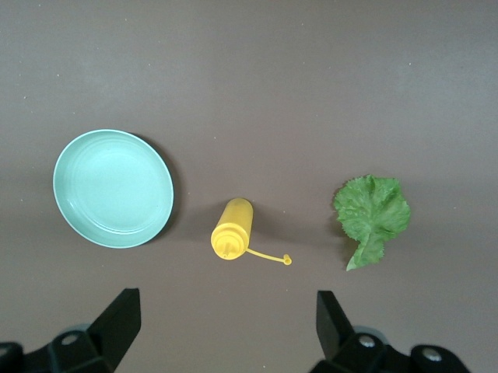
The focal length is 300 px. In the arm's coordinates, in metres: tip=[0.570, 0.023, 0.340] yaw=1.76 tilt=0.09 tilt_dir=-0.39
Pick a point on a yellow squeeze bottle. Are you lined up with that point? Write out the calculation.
Yellow squeeze bottle: pixel (232, 227)
Going straight down, the gripper lands at: (252, 185)
Error right in the picture ≈ -0.021 m
Error up in the picture ≈ -0.029 m
Picture right, in the arm's axes = (cos(yaw), sin(yaw)) = (cos(1.76), sin(1.76)) = (-0.188, 0.982)
Picture up, in the arm's axes = (-sin(yaw), cos(yaw)) = (-0.982, -0.188)
Move = error right × picture right + error up × picture up = -0.021 × (-0.188, 0.982) + (-0.029) × (-0.982, -0.188) = (0.032, -0.015) m
New position = tip + move = (0.570, 0.023) + (0.032, -0.015) = (0.602, 0.008) m
Distance to move = √(0.032² + (-0.015)²) = 0.035 m
Lined up (within 0.02 m)? 0.035 ≥ 0.02, so no
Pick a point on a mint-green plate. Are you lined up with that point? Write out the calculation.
Mint-green plate: pixel (113, 189)
Going straight down, the gripper lands at: (252, 185)
Error right in the picture ≈ -0.234 m
Error up in the picture ≈ -0.006 m
Picture right, in the arm's axes = (cos(yaw), sin(yaw)) = (cos(1.76), sin(1.76)) = (-0.188, 0.982)
Picture up, in the arm's axes = (-sin(yaw), cos(yaw)) = (-0.982, -0.188)
Move = error right × picture right + error up × picture up = -0.234 × (-0.188, 0.982) + (-0.006) × (-0.982, -0.188) = (0.050, -0.229) m
New position = tip + move = (0.570, 0.023) + (0.050, -0.229) = (0.620, -0.206) m
Distance to move = √(0.050² + (-0.229)²) = 0.234 m
Lined up (within 0.02 m)? 0.234 ≥ 0.02, so no
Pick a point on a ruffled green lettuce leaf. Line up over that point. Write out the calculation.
Ruffled green lettuce leaf: pixel (373, 212)
Going straight down, the gripper lands at: (252, 185)
Error right in the picture ≈ 0.197 m
Error up in the picture ≈ -0.045 m
Picture right, in the arm's axes = (cos(yaw), sin(yaw)) = (cos(1.76), sin(1.76)) = (-0.188, 0.982)
Picture up, in the arm's axes = (-sin(yaw), cos(yaw)) = (-0.982, -0.188)
Move = error right × picture right + error up × picture up = 0.197 × (-0.188, 0.982) + (-0.045) × (-0.982, -0.188) = (0.007, 0.202) m
New position = tip + move = (0.570, 0.023) + (0.007, 0.202) = (0.577, 0.225) m
Distance to move = √(0.007² + 0.202²) = 0.202 m
Lined up to begin with (within 0.02 m)? 0.202 ≥ 0.02, so no
